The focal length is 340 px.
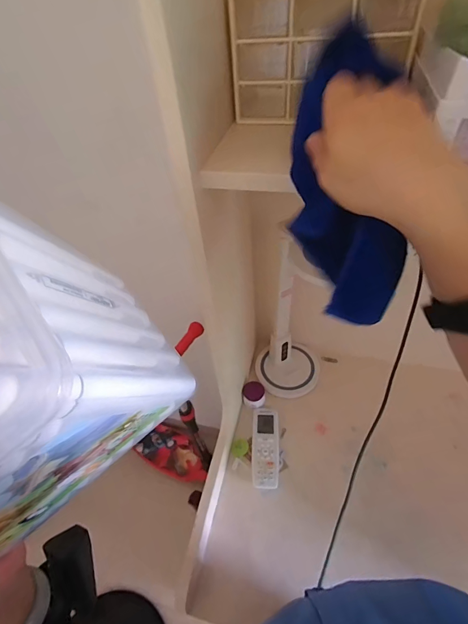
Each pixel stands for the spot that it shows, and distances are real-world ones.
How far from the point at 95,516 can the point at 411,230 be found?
49.79 inches

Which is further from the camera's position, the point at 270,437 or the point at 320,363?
the point at 320,363

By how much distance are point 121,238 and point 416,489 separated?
796 mm

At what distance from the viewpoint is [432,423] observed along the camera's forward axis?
0.669 meters

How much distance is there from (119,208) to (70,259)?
62.3 cm

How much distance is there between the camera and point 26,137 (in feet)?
2.138

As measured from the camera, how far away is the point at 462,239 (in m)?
0.202

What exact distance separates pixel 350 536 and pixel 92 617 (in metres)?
1.136

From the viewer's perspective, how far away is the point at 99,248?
744 millimetres

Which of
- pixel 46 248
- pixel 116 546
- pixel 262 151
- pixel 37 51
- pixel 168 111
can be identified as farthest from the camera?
pixel 116 546

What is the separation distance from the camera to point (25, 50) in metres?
0.609

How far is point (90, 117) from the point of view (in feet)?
2.275

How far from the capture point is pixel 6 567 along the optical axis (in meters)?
0.225

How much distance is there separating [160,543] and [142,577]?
0.341 feet

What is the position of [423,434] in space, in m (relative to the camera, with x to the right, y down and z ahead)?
(0.375, 0.242, 0.675)

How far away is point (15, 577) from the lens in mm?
234

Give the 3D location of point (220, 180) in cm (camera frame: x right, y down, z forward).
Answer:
(-1.4, -13.0, 33.6)

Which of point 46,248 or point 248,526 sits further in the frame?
point 248,526

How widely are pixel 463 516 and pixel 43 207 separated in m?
0.986

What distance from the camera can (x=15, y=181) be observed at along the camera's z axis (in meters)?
0.650

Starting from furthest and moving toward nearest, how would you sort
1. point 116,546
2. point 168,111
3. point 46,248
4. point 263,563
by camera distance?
point 116,546
point 263,563
point 168,111
point 46,248

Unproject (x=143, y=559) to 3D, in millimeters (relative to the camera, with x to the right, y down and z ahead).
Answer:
(-299, 815, 1124)
